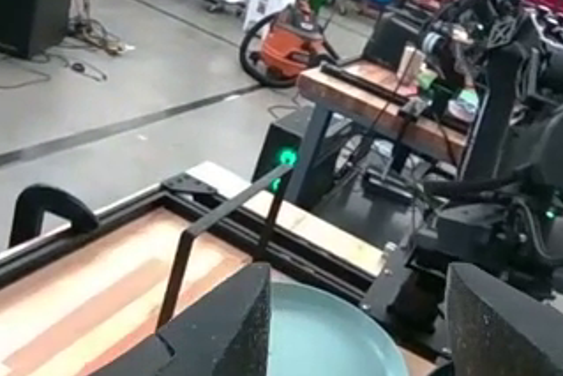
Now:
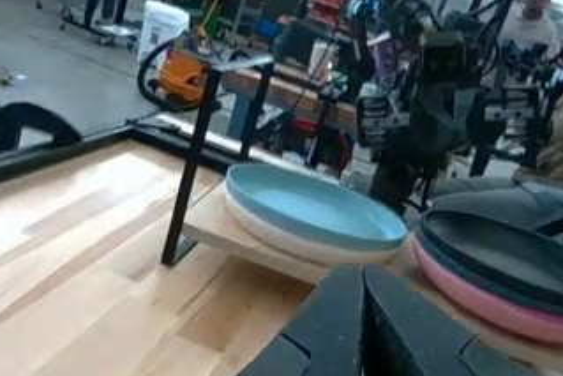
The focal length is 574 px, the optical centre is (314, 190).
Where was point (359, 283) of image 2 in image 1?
on the gripper
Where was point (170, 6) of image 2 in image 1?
out of view
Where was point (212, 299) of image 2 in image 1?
out of view
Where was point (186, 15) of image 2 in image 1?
out of view
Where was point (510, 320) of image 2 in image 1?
out of view
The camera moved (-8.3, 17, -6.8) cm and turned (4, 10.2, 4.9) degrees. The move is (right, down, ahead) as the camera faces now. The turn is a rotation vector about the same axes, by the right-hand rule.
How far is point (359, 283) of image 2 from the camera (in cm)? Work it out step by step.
In image 1: it moves with the camera, so can't triangulate
Estimated depth ≈ 9.3 cm
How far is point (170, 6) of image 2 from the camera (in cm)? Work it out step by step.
In image 1: out of view, so can't triangulate
Estimated depth ≈ 480.5 cm
